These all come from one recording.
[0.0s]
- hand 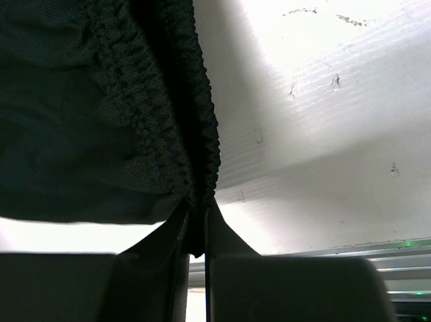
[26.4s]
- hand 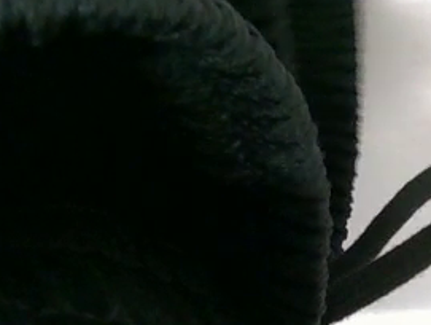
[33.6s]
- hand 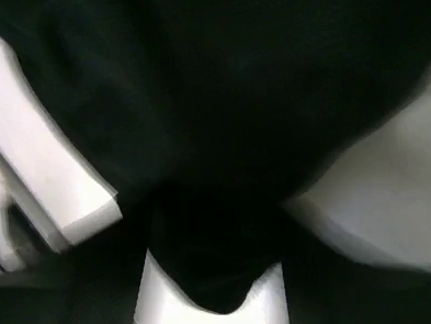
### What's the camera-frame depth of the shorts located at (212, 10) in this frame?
11.8cm.

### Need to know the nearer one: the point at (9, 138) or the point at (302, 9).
The point at (302, 9).

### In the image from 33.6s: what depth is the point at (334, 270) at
7.2cm.

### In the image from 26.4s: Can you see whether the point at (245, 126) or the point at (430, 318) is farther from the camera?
The point at (430, 318).

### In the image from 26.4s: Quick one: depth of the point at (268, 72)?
9.2cm.

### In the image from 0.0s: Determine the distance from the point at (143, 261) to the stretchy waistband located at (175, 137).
9.4cm.

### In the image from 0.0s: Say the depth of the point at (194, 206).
13.7cm.

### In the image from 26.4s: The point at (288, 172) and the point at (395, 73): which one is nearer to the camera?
The point at (288, 172).

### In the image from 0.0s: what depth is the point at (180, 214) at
11.3cm.

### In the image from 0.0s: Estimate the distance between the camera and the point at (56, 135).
23.5cm.

